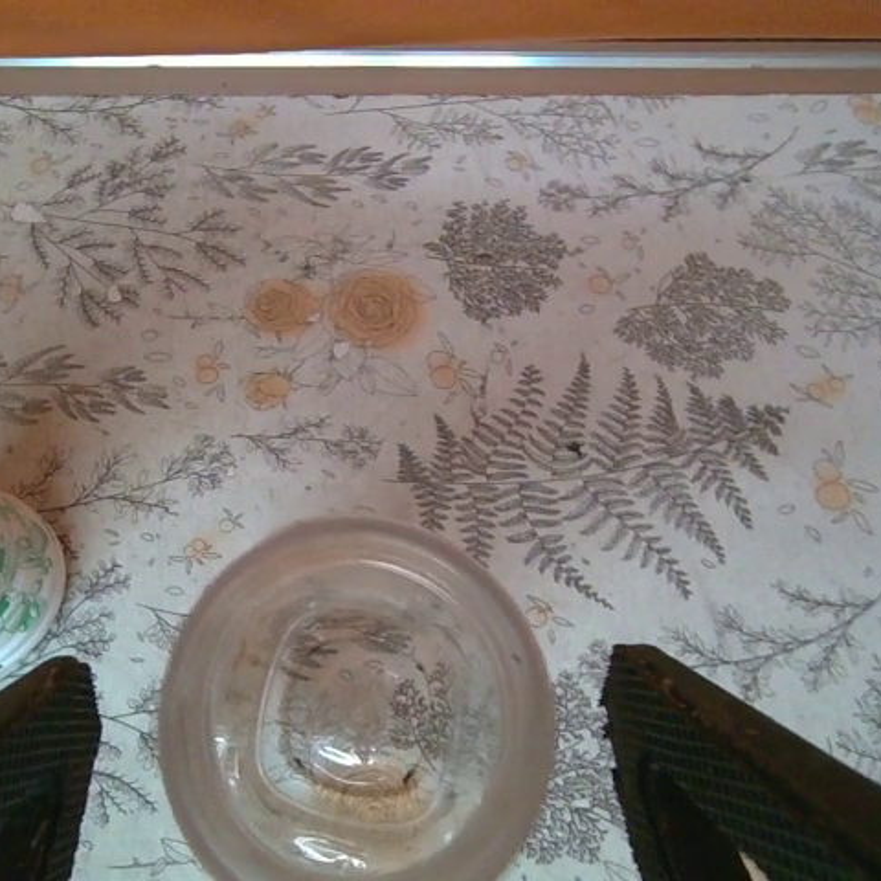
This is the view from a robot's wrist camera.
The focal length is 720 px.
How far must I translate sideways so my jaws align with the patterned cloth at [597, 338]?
Right 4.2 inches
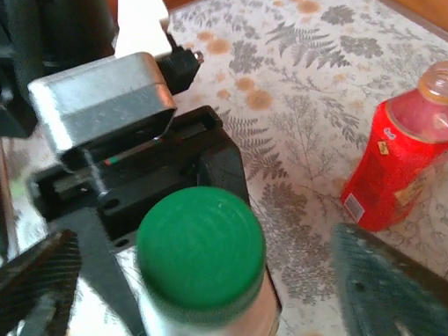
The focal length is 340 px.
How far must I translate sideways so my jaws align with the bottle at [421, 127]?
Right 6.4 inches
